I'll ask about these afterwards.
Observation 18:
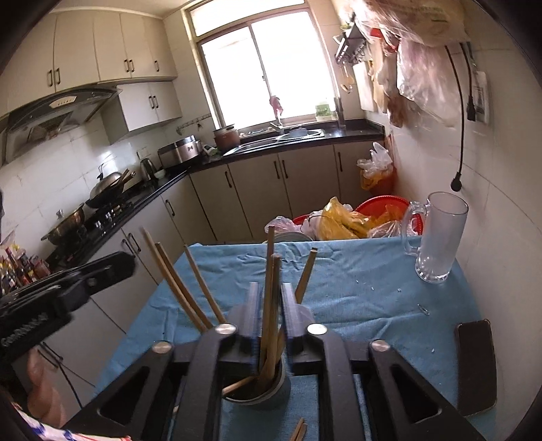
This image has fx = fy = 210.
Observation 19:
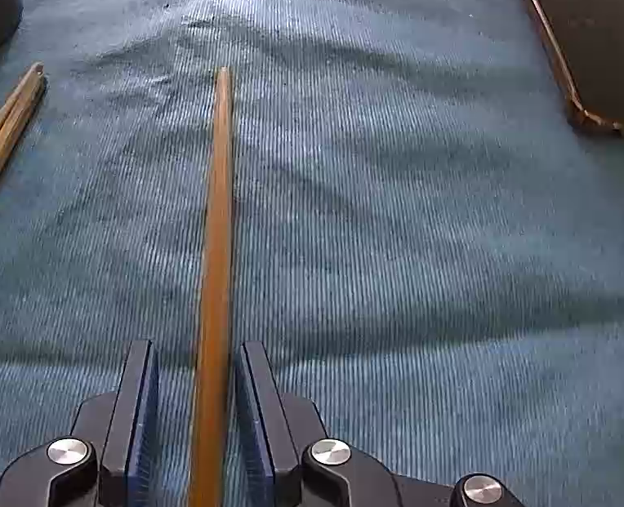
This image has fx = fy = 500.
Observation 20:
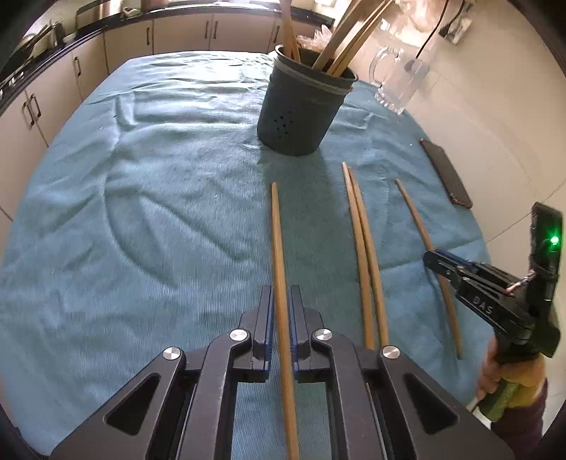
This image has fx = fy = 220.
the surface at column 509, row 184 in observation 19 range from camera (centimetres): 16
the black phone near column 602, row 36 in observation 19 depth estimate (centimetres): 20
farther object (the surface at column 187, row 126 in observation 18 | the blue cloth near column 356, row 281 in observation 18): surface at column 187, row 126 in observation 18
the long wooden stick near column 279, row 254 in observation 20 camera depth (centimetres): 16
